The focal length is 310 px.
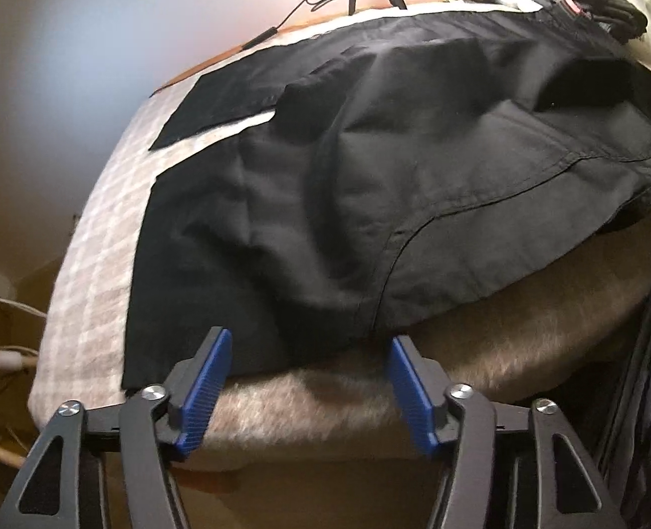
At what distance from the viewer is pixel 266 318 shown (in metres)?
0.139

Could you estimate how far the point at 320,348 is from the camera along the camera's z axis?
0.403 ft

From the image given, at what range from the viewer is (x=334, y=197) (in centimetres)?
14.8

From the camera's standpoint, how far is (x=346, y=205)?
0.468 feet

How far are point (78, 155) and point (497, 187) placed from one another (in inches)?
35.84

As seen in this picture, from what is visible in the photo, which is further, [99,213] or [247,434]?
[99,213]

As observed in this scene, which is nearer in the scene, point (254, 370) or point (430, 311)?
point (430, 311)

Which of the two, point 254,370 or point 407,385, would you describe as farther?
point 254,370

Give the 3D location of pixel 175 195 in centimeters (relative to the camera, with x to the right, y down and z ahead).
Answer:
(-11.6, -5.3, 21.5)

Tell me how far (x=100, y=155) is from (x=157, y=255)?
27.71 inches

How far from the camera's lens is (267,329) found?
137mm

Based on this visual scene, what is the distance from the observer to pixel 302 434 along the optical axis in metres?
0.116

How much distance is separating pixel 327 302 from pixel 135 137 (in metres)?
0.409

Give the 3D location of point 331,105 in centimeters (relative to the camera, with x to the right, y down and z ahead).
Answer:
(0.5, -11.0, 19.4)

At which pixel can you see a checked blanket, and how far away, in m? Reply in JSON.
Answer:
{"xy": [93, 239], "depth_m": 0.241}

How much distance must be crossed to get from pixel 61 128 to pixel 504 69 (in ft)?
2.957

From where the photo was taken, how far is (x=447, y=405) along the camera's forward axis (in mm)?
72

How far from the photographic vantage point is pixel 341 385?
0.121 meters
